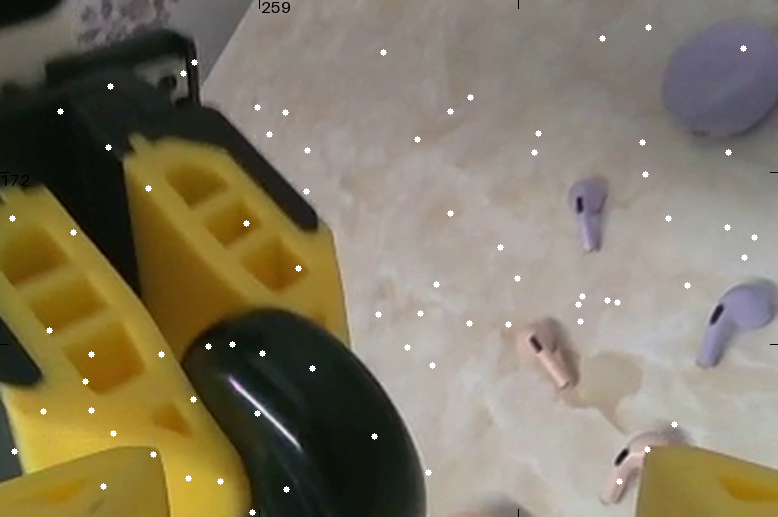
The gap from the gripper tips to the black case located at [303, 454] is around 3.6 centimeters.
